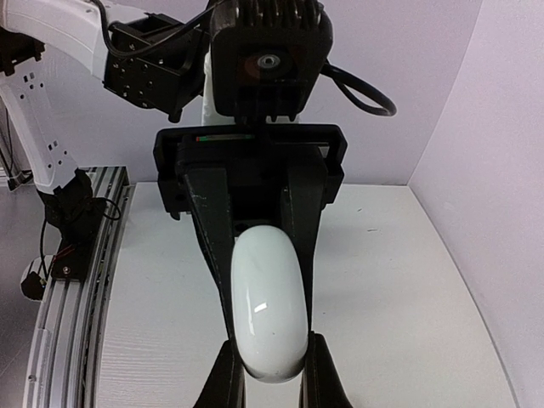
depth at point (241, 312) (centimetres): 8.1
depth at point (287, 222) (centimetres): 12.8
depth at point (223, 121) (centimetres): 14.6
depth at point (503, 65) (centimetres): 40.5
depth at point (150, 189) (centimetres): 61.4
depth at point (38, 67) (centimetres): 27.2
